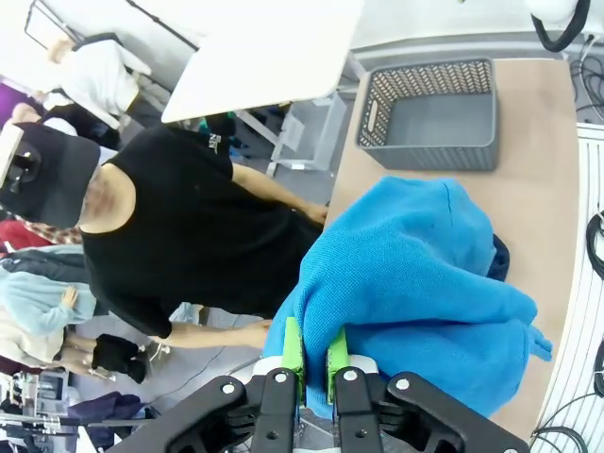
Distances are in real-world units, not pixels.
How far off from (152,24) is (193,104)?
5.295ft

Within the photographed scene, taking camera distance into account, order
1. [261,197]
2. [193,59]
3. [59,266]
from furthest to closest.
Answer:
[193,59] → [59,266] → [261,197]

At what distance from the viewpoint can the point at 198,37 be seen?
241.2 cm

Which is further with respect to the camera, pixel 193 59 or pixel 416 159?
pixel 193 59

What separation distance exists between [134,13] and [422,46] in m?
2.333

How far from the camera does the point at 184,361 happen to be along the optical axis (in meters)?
2.372

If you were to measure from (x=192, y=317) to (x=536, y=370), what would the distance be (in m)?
2.183

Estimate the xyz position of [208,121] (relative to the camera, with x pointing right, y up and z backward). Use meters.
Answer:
(-0.634, 0.710, -2.154)

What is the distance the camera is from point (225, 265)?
77.7 cm

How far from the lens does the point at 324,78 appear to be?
1043 millimetres

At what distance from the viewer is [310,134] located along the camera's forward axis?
228.2 cm

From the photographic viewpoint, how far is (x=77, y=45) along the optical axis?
235.0 cm

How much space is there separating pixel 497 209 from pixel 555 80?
1.177 ft

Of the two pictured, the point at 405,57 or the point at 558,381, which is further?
the point at 405,57

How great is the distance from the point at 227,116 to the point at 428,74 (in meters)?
1.659

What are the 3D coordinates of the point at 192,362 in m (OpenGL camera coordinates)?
(-0.814, -0.999, -2.310)

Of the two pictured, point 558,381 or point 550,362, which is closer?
point 550,362

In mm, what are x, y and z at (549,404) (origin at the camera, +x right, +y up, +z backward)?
(542, -388, -536)

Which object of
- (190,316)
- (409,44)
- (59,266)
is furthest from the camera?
(190,316)

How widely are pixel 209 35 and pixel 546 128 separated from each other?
72.91 inches

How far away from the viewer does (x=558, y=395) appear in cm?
53.1

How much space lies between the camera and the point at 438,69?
2.197 ft

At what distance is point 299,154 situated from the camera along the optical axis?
230.1 centimetres
